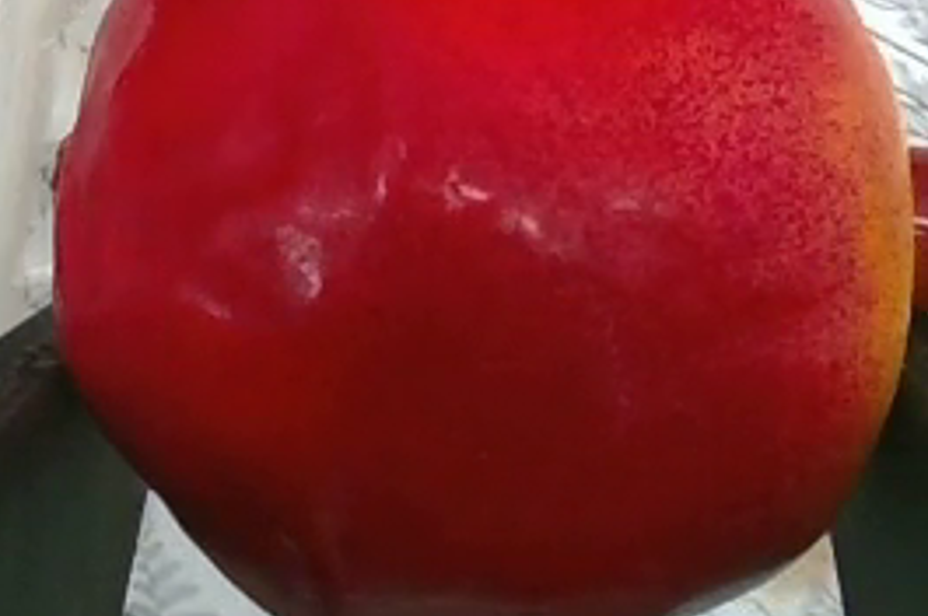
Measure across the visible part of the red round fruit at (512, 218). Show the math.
Real span ≈ 6.6 cm
Opposite edges: (57, 218), (912, 218)
Span in pixels = 912 - 57 = 855 px
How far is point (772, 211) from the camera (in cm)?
9.6
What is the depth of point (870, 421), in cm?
10.6
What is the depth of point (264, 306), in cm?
9.4
